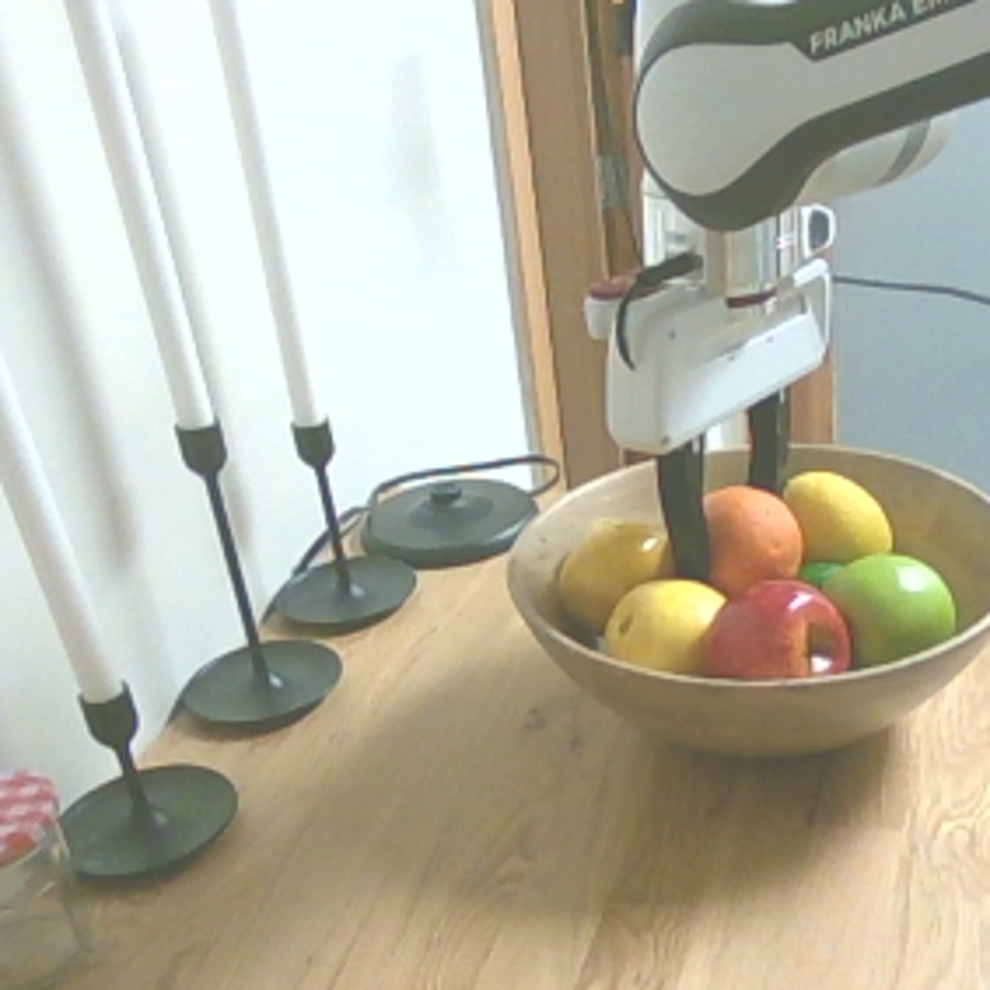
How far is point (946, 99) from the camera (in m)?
0.549
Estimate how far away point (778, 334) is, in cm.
82.1
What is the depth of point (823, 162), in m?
0.593
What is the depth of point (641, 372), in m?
0.726
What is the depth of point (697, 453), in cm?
78.5
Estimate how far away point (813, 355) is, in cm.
86.4
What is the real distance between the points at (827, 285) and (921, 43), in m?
0.307
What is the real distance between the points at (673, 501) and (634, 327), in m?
0.119
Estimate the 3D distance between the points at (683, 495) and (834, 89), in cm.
27.5
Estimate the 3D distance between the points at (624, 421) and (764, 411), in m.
0.145
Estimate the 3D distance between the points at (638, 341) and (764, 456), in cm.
17.2
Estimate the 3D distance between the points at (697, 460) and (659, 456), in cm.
2.2
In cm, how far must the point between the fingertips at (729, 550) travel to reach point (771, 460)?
6.3
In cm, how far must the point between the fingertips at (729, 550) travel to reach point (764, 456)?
6.4
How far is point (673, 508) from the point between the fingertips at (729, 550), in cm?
7.3
